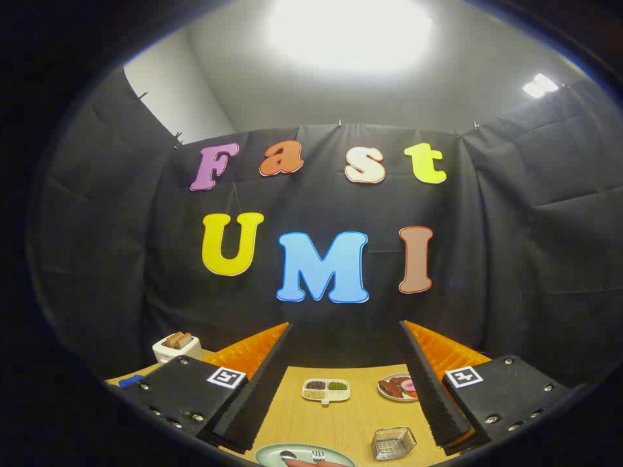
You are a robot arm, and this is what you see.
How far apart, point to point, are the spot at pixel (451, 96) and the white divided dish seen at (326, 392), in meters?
2.436 m
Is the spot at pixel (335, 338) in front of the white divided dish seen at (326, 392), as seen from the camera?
No
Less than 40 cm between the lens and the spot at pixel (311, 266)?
No
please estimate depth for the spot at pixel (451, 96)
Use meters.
1.204 m
